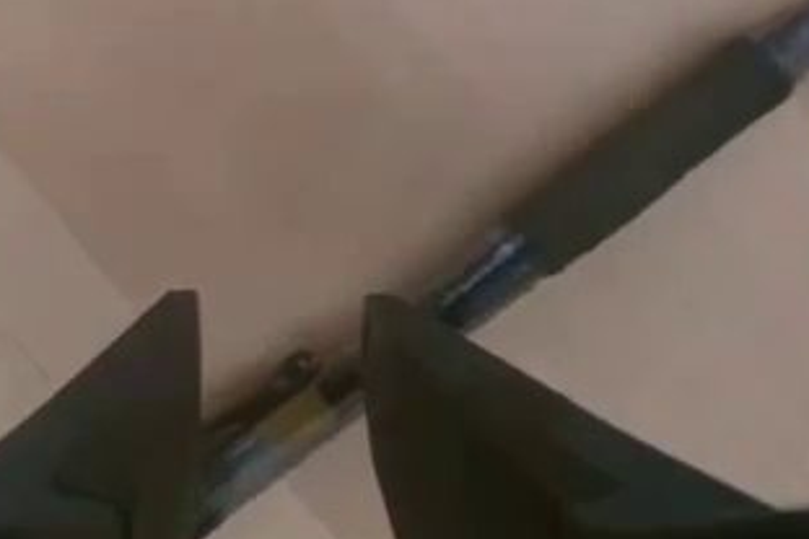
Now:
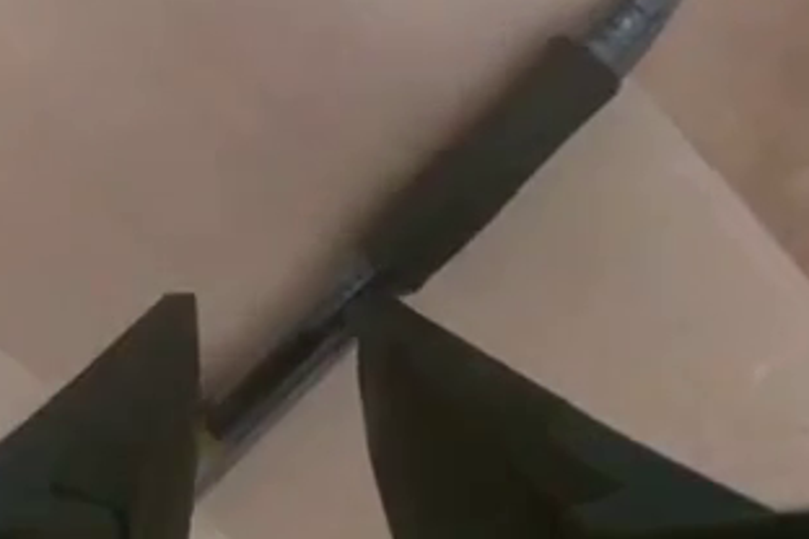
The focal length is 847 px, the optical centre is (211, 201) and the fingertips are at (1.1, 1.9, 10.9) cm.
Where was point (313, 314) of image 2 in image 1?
[458, 278]
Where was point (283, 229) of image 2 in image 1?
[433, 192]
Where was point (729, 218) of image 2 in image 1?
out of view
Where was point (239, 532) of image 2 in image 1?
[325, 505]
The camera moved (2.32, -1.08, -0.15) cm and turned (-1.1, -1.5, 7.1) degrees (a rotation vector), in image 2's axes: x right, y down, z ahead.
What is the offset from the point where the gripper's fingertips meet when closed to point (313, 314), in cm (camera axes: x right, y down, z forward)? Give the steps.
Match in image 1: (458, 278)
Lens distortion: small
Corrected for the turn = (458, 278) rotated by (1.1, 1.5, -7.1) degrees = (489, 230)
Disparity in x = 489 - 313 = 176 px
Pixels from centre = 489 - 211 = 278 px
Depth = (focal length · move right - pixels from centre · move ahead) / disparity = (847 · 2.32 - 278 · (-0.15)) / 176 = (1965.04 - (-41.7)) / 176 = 2006.74 / 176 = 11.4 cm
Right of the camera = (x - centre x) · depth / focal length = (313 - 211) · 11.4 / 847 = 1.4 cm
Down from the camera = (y - centre y) · depth / focal length = (314 - 201) · 11.4 / 847 = 1.5 cm
Offset = (right, down, depth) - fingertips = (1.4, 1.5, 11.4) - (1.1, 1.9, 10.9) = (0.3, -0.4, 0.5) cm
Would the fingertips close on that exact spot? maybe
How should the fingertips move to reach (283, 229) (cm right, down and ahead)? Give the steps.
Match in image 1: (433, 192)
Lens distortion: small
Corrected for the turn = (433, 192) rotated by (1.1, 1.5, -7.1) degrees = (453, 147)
Disparity in x = 453 - 283 = 170 px
Pixels from centre = 453 - 211 = 242 px
Depth = (focal length · move right - pixels from centre · move ahead) / disparity = (847 · 2.32 - 242 · (-0.15)) / 170 = (1965.04 - (-36.3)) / 170 = 2001.34 / 170 = 11.8 cm
Right of the camera = (x - centre x) · depth / focal length = (283 - 211) · 11.8 / 847 = 1.0 cm
Down from the camera = (y - centre y) · depth / focal length = (229 - 201) · 11.8 / 847 = 0.4 cm
Offset = (right, down, depth) - fingertips = (1.0, 0.4, 11.8) - (1.1, 1.9, 10.9) = (-0.1, -1.5, 0.9) cm
Would the fingertips close on that exact spot? maybe
